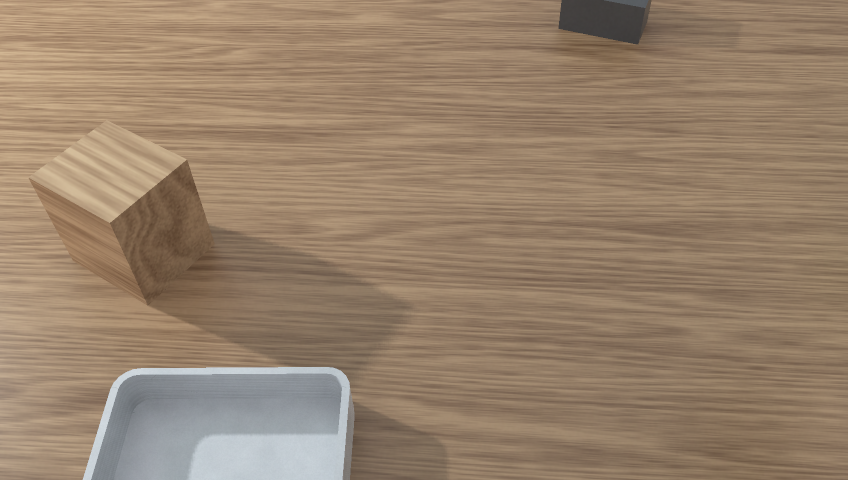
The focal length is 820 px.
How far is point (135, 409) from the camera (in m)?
0.456
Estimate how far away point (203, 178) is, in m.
0.584
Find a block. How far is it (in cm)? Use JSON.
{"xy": [125, 210], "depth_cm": 45.9}
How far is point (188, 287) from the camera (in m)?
0.518
